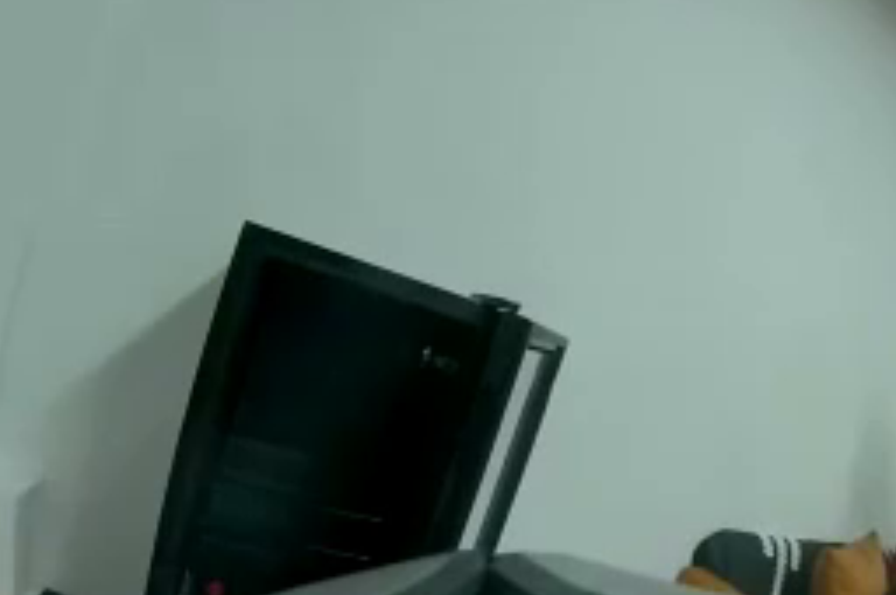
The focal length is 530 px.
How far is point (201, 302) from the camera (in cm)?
97.7
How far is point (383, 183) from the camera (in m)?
1.056
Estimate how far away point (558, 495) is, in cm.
122.2
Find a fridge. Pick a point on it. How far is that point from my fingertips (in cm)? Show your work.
Where the fingertips would meet: at (527, 551), depth ~ 11.0 cm
Fridge: at (337, 435), depth ~ 97.6 cm
Forward = object depth - fingertip depth = 97.6 - 11.0 = 86.6 cm
Right of the fingertips ~ -30.1 cm
Down from the fingertips ~ 19.1 cm
Distance = sqrt(forward**2 + right**2 + down**2) = sqrt(86.6**2 + (-30.1)**2 + 19.1**2) = 93.7 cm
